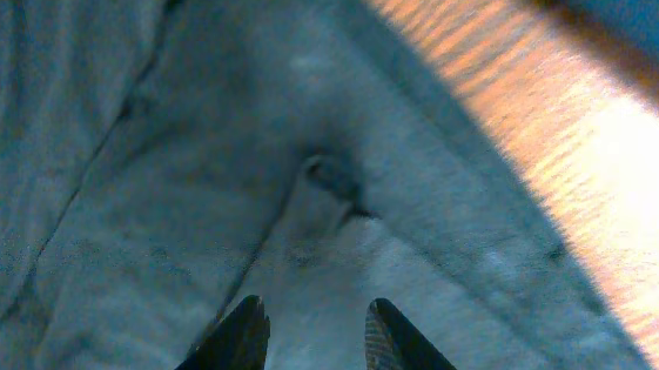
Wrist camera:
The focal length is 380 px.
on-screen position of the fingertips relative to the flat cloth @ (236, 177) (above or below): Below.
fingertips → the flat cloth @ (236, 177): 6.6 cm.
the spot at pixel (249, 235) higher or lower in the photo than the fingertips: Higher.
